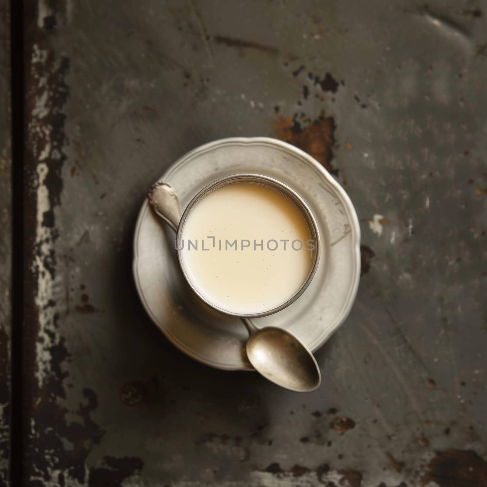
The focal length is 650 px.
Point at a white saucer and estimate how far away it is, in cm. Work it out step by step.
Location: (229, 330)
Edges: (153, 318), (342, 190)
Apparent span = √((342 - 153)² + (318 - 190)²) = 228 px
Physical span ≈ 14.0 cm
Distance from the camera = focal length × physical span / apparent span = 650 × 14.0 / 228 = 39.9 cm
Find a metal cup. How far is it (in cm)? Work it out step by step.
Location: (285, 193)
Edges: (189, 204), (317, 262)
Apparent span = √((317 - 189)² + (262 - 204)²) = 141 px
Physical span ≈ 8.1 cm
Distance from the camera = focal length × physical span / apparent span = 650 × 8.1 / 141 = 37.3 cm
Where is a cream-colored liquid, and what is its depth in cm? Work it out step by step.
Location: (248, 263)
Edges: (216, 189), (275, 306)
Apparent span = √((275 - 216)² + (306 - 189)²) = 131 px
Physical span ≈ 7.7 cm
Distance from the camera = focal length × physical span / apparent span = 650 × 7.7 / 131 = 38.2 cm
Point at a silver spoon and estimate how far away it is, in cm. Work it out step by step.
Location: (261, 341)
Edges: (151, 188), (308, 391)
Apparent span = √((308 - 151)² + (391 - 188)²) = 257 px
Physical span ≈ 15.7 cm
Distance from the camera = focal length × physical span / apparent span = 650 × 15.7 / 257 = 39.7 cm
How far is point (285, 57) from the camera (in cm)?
44.1
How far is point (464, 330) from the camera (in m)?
0.444
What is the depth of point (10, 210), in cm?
43.6
